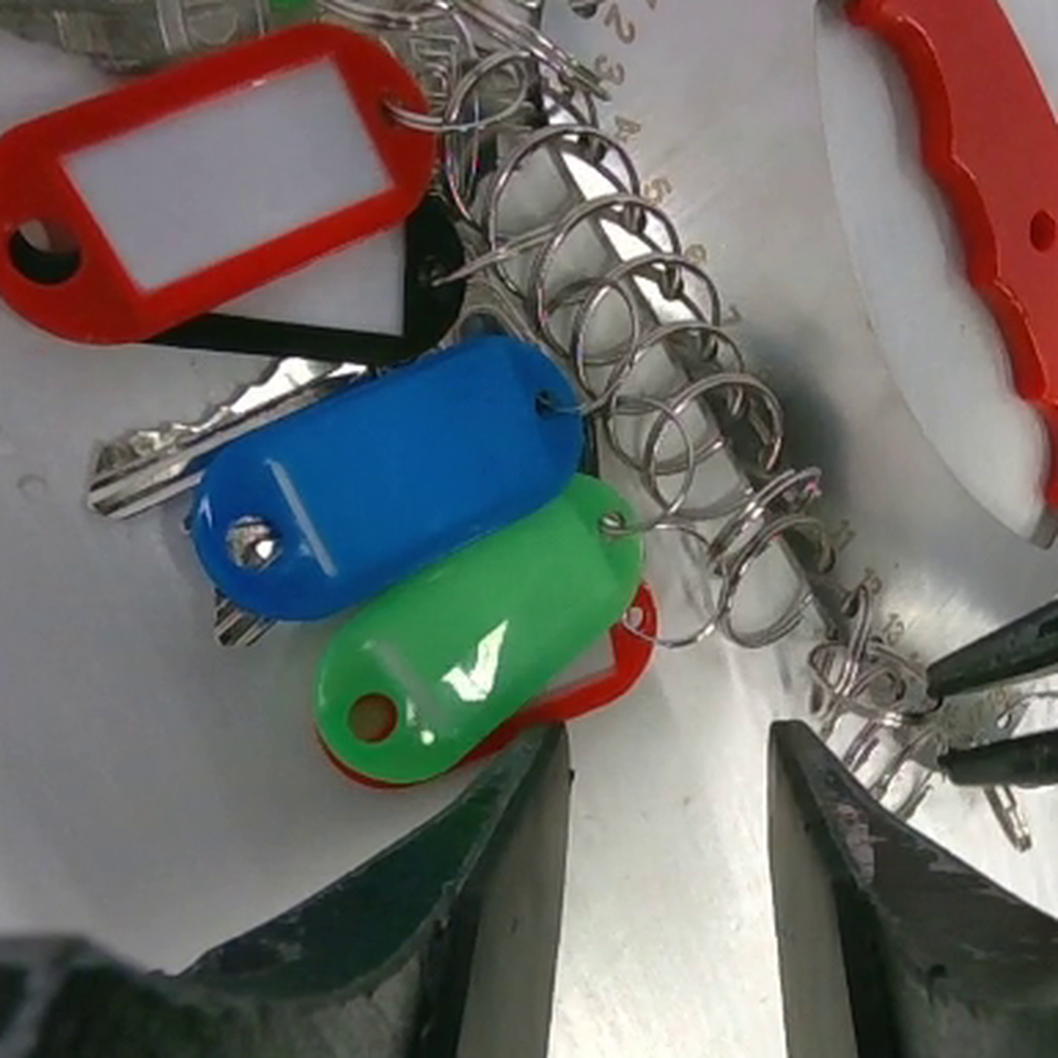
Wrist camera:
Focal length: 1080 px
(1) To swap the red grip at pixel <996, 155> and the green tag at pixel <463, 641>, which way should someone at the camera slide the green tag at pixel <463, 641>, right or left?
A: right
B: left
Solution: A
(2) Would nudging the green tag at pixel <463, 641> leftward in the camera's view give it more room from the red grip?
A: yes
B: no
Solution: A
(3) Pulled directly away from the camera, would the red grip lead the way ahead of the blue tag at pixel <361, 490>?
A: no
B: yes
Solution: B
